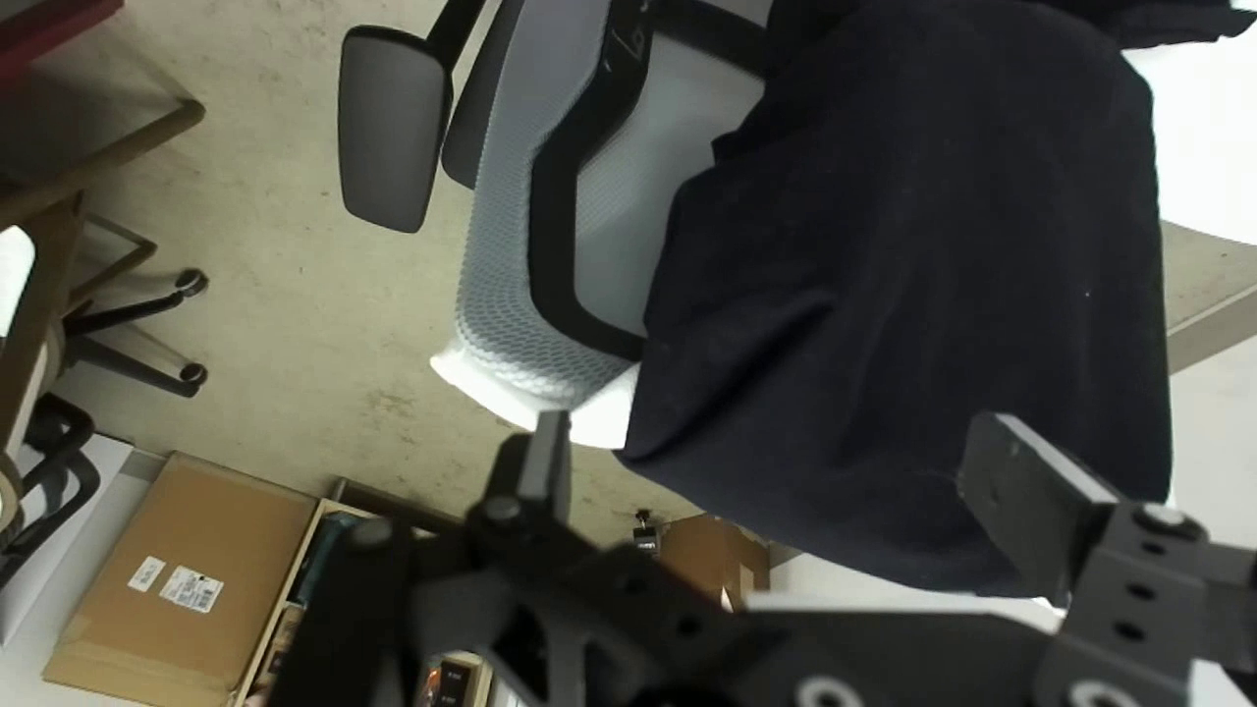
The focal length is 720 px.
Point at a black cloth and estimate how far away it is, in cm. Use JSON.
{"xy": [914, 276], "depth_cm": 21.8}
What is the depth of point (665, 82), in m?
0.552
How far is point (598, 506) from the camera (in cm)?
285.4
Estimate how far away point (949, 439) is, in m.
0.216
